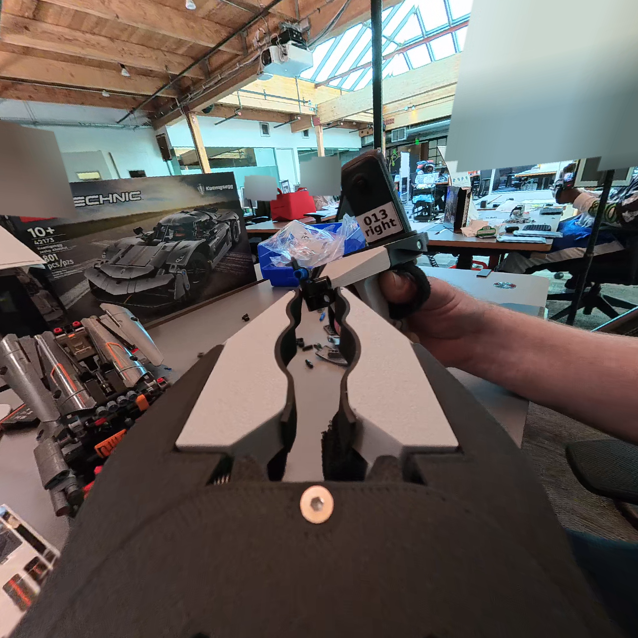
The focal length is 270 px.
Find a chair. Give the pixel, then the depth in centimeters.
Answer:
[604,462], 32.7 centimeters

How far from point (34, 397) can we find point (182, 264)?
1.262 ft

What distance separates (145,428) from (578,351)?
12.36 inches

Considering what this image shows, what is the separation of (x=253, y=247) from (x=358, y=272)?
9.056ft

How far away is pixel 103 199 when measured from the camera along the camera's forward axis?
455 millimetres

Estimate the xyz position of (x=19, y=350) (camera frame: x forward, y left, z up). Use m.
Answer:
(0.254, 0.285, -0.030)

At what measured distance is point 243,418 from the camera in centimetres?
6.9

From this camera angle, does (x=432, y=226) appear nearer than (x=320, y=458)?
No

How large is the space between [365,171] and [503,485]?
25.2cm

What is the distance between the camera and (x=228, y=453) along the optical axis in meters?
0.06

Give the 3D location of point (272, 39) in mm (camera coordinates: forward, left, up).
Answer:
(3781, 659, 3945)

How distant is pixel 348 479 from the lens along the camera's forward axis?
204 millimetres

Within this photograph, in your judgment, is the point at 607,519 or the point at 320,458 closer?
the point at 320,458

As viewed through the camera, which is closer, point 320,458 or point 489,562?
point 489,562

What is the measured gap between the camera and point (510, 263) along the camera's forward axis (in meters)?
1.72

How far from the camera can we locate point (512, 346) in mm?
247

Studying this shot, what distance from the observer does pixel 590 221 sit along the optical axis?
58.45 inches

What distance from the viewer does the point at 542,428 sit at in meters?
1.15
